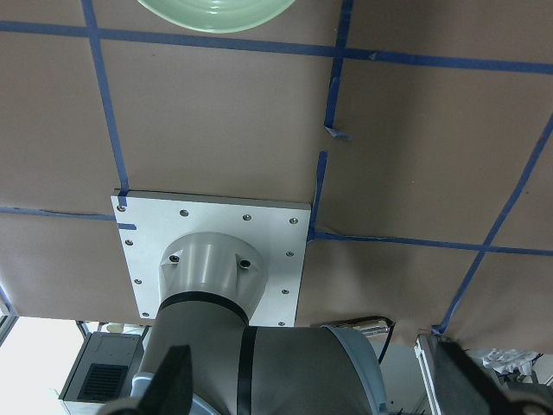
The camera sees the point at (x=473, y=344) at a depth of 27.2 in.
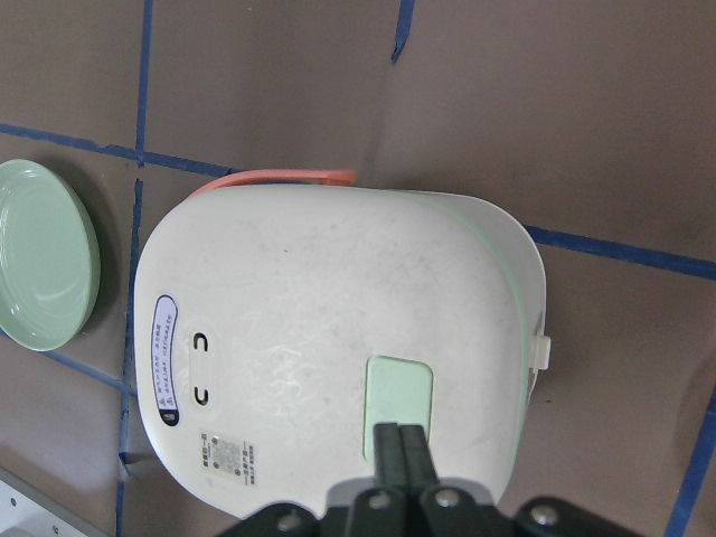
The camera sees the point at (x=600, y=87) at a depth of 12.5 in.
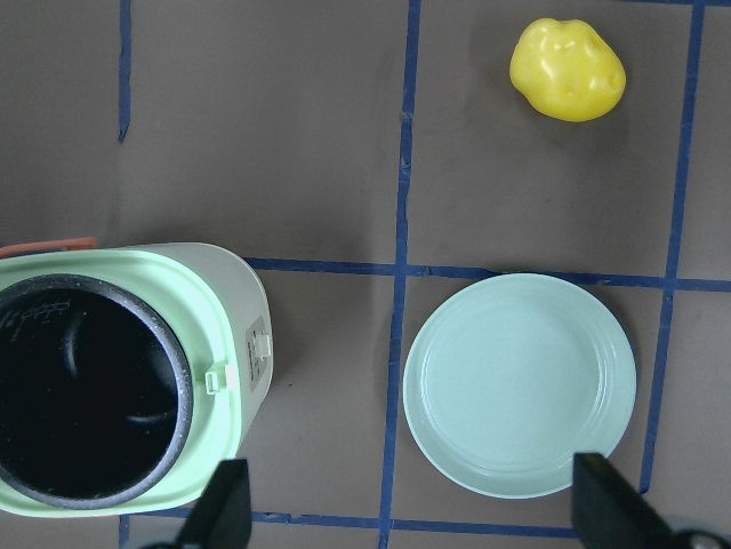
The camera sees the point at (x=531, y=339) at a depth of 18.6 in.
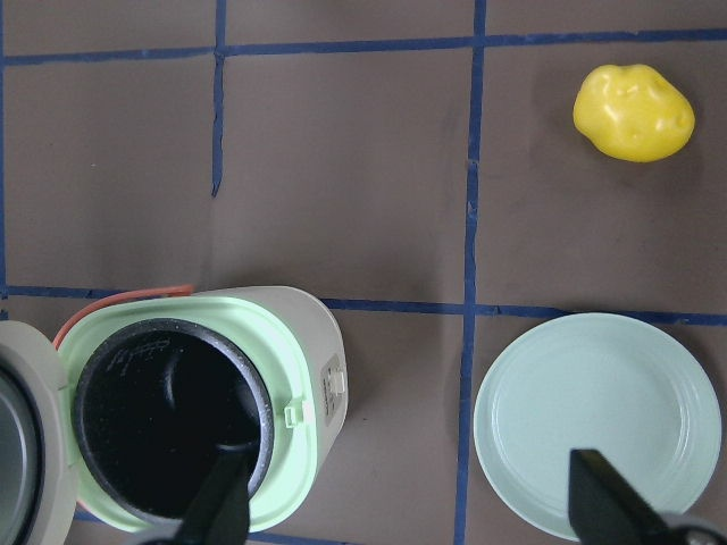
The camera sees the point at (x=702, y=407) at a depth of 17.5 in.
